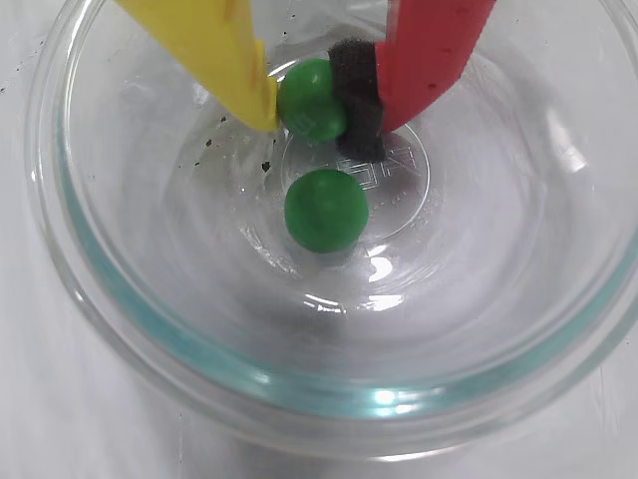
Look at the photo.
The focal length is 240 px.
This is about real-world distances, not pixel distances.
From pixel (71, 301) to pixel (514, 59) it is 24 centimetres.
The distance from the camera to pixel (473, 76) is 12 centimetres.
Pixel (514, 59) appears at a camera distance of 12 centimetres.
Of the pair pixel (71, 301) and pixel (567, 75), the one farther out is pixel (567, 75).
Straight-line distance, pixel (563, 38) to pixel (567, 75): 2 centimetres.
